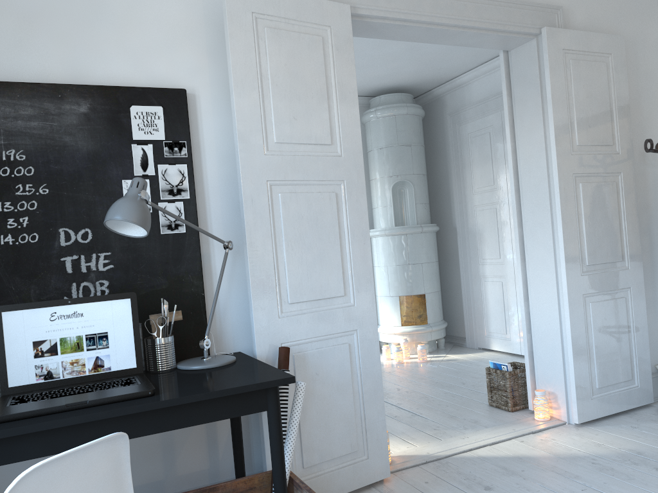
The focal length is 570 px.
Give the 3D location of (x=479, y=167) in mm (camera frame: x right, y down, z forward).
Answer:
(1499, -897, 5691)

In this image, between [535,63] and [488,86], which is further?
[488,86]

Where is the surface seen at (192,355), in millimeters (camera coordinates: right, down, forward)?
(-583, 423, 2435)

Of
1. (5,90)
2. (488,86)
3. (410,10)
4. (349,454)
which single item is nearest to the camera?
(5,90)

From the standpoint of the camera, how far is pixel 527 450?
3046mm

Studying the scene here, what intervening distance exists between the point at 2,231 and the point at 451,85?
4.84 m

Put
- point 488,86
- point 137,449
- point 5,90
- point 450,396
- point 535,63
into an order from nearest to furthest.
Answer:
point 5,90, point 137,449, point 535,63, point 450,396, point 488,86

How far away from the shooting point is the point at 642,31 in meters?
3.78

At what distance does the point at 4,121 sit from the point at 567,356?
10.3 ft

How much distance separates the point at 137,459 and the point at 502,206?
4.14 m

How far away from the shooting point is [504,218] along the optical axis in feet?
17.8

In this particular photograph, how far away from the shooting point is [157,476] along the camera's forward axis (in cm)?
242

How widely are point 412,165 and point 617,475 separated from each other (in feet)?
12.6

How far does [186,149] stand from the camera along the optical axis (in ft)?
8.03

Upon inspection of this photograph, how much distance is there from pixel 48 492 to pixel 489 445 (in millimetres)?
2613

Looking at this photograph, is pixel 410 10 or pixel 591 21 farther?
pixel 591 21

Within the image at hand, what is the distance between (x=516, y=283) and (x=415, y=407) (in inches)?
76.8

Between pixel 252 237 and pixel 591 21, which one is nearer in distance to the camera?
pixel 252 237

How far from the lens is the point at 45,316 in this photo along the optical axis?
1.91m

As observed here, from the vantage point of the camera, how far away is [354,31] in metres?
3.04

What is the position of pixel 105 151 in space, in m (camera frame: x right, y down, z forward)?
(-0.91, -0.43, 2.31)

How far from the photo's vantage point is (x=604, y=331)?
11.3ft

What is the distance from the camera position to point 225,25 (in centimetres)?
243
